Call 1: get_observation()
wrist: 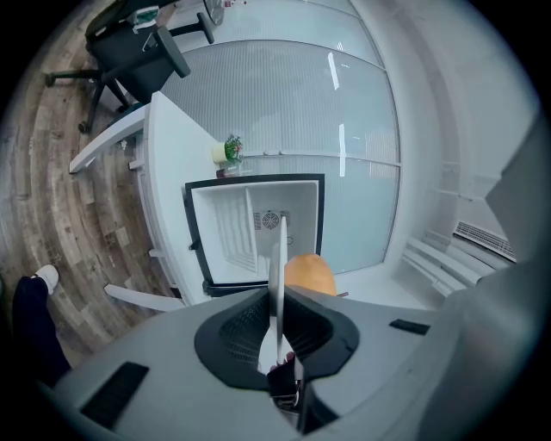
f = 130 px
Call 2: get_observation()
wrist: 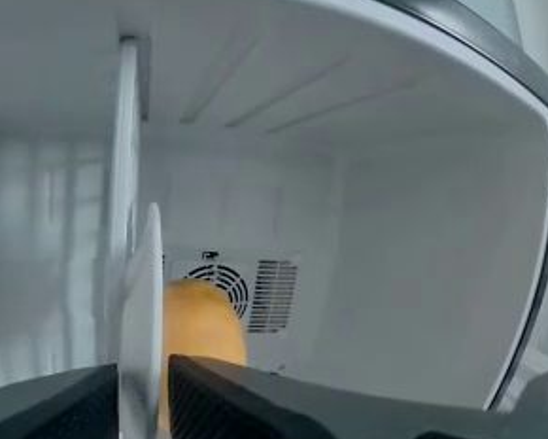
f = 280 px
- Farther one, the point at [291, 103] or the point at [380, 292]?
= point at [380, 292]
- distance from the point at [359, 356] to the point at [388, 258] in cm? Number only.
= 9.8
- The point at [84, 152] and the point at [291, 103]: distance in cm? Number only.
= 18.2
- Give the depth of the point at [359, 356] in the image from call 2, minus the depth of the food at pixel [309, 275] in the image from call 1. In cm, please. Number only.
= 15.6
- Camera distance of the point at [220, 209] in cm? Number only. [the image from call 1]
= 56.8
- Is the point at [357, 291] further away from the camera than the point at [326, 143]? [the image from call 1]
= Yes
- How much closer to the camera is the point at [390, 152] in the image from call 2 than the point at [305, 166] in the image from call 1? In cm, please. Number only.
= 59.4
